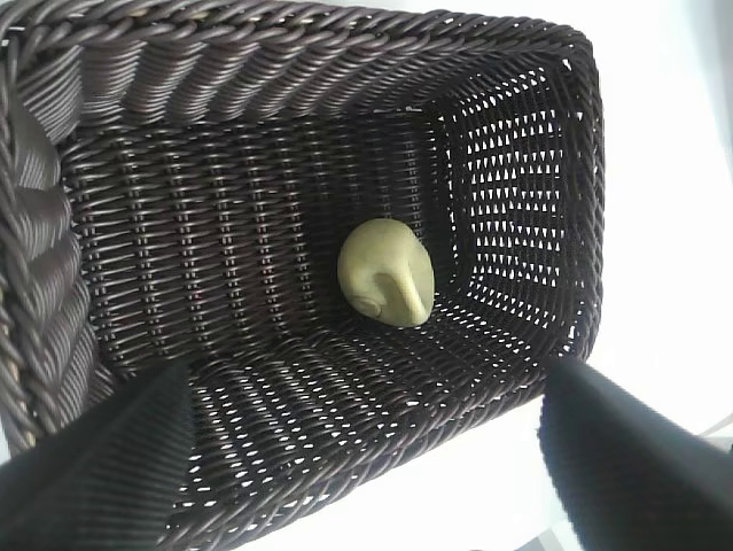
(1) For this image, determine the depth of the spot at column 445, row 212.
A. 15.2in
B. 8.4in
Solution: A
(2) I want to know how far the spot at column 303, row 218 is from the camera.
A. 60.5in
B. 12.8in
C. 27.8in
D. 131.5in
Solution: B
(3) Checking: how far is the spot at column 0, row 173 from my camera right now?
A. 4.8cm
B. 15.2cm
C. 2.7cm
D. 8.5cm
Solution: B
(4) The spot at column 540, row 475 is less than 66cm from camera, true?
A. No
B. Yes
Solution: B
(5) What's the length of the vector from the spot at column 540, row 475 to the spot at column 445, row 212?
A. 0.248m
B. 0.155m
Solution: A
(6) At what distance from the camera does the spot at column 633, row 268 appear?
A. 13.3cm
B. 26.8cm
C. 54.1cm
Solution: C
